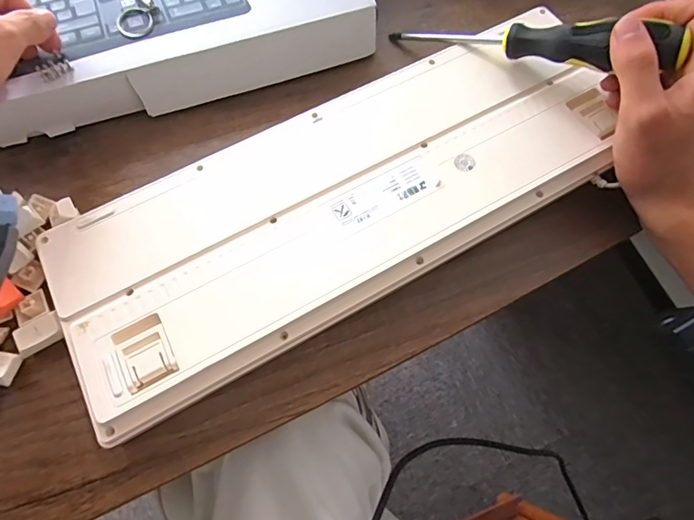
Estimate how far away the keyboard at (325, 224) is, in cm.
31.7
